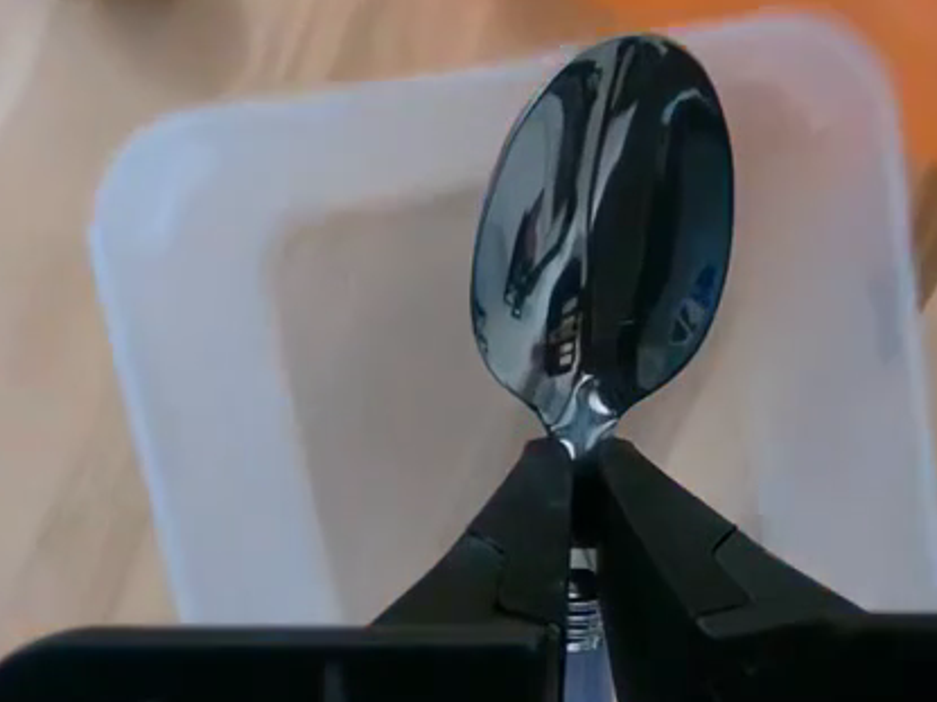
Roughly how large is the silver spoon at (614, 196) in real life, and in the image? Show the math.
Actual size ≈ 5.5 cm
Edge pixels: (557, 439), (652, 37)
Size in pixels = √((652 - 557)² + (439 - 37)²) = 413 px
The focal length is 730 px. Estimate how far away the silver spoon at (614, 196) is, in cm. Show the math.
Distance = focal length × actual size / size in pixels = 730 × 5.5 / 413 = 9.7 cm
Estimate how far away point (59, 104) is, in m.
0.169
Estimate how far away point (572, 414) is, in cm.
10.2
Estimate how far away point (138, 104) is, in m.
0.171
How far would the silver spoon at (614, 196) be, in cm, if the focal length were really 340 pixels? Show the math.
Distance = focal length × actual size / size in pixels = 340 × 5.5 / 413 = 4.5 cm
